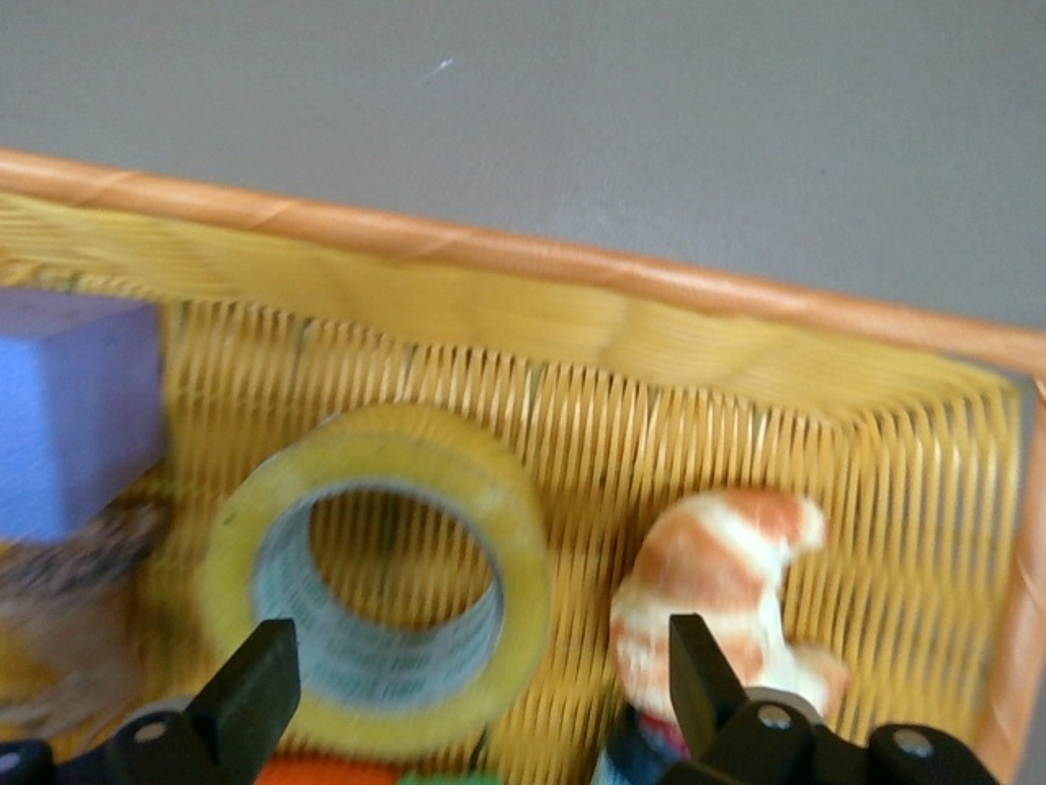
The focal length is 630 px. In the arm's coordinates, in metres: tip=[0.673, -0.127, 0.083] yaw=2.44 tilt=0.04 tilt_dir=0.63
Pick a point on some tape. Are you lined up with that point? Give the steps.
Tape: at (520, 540)
Where the gripper would land: (492, 569)
Gap right in the picture ≈ 0.009 m
Gap up in the picture ≈ 0.009 m
Picture right, in the arm's axes = (cos(yaw), sin(yaw)) = (cos(2.44), sin(2.44)) = (-0.764, 0.645)
Picture up, in the arm's axes = (-sin(yaw), cos(yaw)) = (-0.645, -0.764)
Move = gap right * picture right + gap up * picture up = 0.009 * (-0.764, 0.645) + 0.009 * (-0.645, -0.764) = (-0.013, -0.001) m
Goal = tip + move = (0.673, -0.127) + (-0.013, -0.001) = (0.660, -0.128) m
Distance to move = sqrt((-0.013)^2 + (-0.001)^2) = 0.013 m
Lined up (within 0.02 m)? 0.013 < 0.02, so yes
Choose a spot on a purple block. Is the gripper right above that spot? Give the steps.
Purple block: at (66, 409)
Where the gripper would land: (492, 569)
Gap right in the picture ≈ -0.120 m
Gap up in the picture ≈ 0.055 m
Picture right, in the arm's axes = (cos(yaw), sin(yaw)) = (cos(2.44), sin(2.44)) = (-0.764, 0.645)
Picture up, in the arm's axes = (-sin(yaw), cos(yaw)) = (-0.645, -0.764)
Move = gap right * picture right + gap up * picture up = -0.120 * (-0.764, 0.645) + 0.055 * (-0.645, -0.764) = (0.056, -0.119) m
Goal = tip + move = (0.673, -0.127) + (0.056, -0.119) = (0.729, -0.246) m
Distance to move = sqrt(0.056^2 + (-0.119)^2) = 0.132 m
Lined up (within 0.02 m)? 0.132 >= 0.02, so no
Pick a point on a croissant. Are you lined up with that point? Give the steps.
Croissant: at (719, 565)
Where the gripper would land: (492, 569)
Gap right in the picture ≈ 0.074 m
Gap up in the picture ≈ -0.002 m
Picture right, in the arm's axes = (cos(yaw), sin(yaw)) = (cos(2.44), sin(2.44)) = (-0.764, 0.645)
Picture up, in the arm's axes = (-sin(yaw), cos(yaw)) = (-0.645, -0.764)
Move = gap right * picture right + gap up * picture up = 0.074 * (-0.764, 0.645) + (-0.002) * (-0.645, -0.764) = (-0.055, 0.049) m
Goal = tip + move = (0.673, -0.127) + (-0.055, 0.049) = (0.618, -0.078) m
Distance to move = sqrt((-0.055)^2 + 0.049^2) = 0.074 m
Lined up (within 0.02 m)? 0.074 >= 0.02, so no
